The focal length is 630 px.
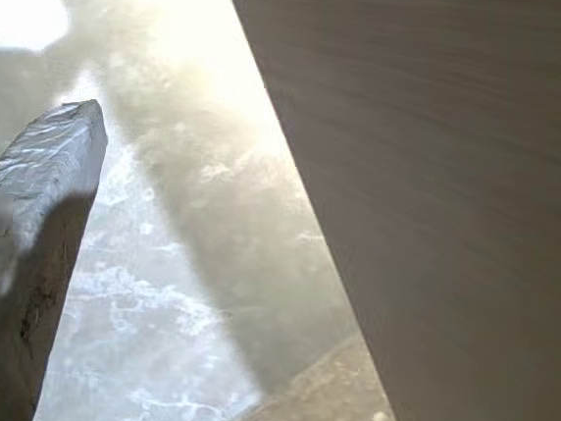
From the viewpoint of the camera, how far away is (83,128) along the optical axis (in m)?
0.115

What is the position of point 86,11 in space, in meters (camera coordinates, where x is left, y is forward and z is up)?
(0.139, 0.446, 0.144)

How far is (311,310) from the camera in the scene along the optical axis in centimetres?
61.4

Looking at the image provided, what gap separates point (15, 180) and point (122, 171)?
406mm

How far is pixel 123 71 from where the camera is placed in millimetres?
471

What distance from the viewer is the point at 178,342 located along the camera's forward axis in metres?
0.558

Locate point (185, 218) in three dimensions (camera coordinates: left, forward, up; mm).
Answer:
(78, 530, -6)

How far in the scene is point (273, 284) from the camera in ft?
1.922

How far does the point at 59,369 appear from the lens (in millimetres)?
515

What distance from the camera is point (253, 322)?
587mm

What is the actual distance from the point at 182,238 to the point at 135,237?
4.0cm

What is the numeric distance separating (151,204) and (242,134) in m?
0.095

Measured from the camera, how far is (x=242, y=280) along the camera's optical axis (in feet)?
1.873

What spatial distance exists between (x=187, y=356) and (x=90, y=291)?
107 millimetres

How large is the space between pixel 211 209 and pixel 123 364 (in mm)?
148

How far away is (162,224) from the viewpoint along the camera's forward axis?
52.2 centimetres

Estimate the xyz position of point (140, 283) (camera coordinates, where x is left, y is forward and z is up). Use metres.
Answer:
(0.114, 0.528, -0.059)
